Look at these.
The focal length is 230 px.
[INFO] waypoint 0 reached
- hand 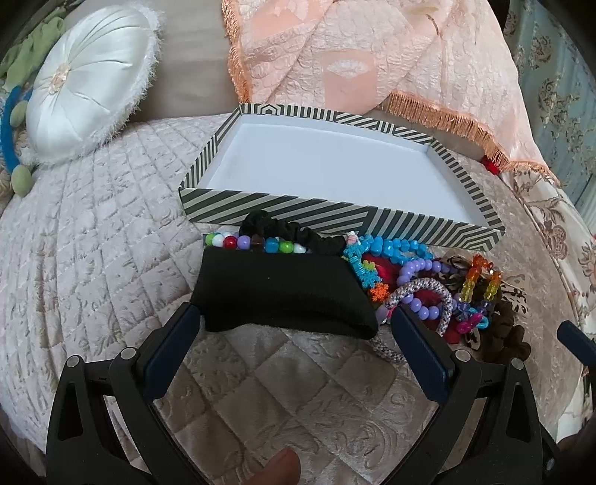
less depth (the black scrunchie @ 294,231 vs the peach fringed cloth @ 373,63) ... the black scrunchie
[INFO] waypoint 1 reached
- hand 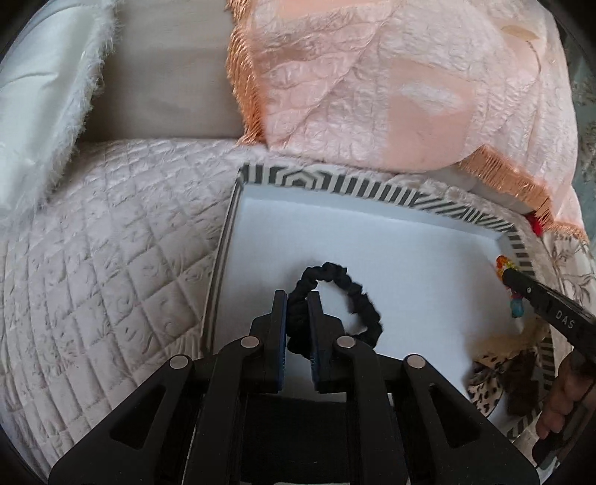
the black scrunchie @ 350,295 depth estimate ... 144 millimetres
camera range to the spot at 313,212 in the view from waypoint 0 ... 166 millimetres
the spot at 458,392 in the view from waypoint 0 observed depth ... 45 millimetres
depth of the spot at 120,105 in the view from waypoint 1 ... 210 millimetres
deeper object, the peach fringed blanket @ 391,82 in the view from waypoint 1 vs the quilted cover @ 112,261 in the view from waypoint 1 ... the peach fringed blanket
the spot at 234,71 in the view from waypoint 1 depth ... 163 millimetres
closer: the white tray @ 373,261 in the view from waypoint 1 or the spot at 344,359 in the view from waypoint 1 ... the spot at 344,359 in the view from waypoint 1
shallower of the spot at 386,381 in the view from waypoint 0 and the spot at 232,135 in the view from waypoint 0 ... the spot at 386,381 in the view from waypoint 0
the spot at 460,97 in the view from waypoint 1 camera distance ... 166 millimetres
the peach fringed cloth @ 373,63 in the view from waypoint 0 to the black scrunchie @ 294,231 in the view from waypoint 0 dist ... 380 millimetres
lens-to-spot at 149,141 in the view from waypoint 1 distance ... 252 millimetres
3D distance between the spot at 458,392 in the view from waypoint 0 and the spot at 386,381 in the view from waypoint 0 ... 78 millimetres
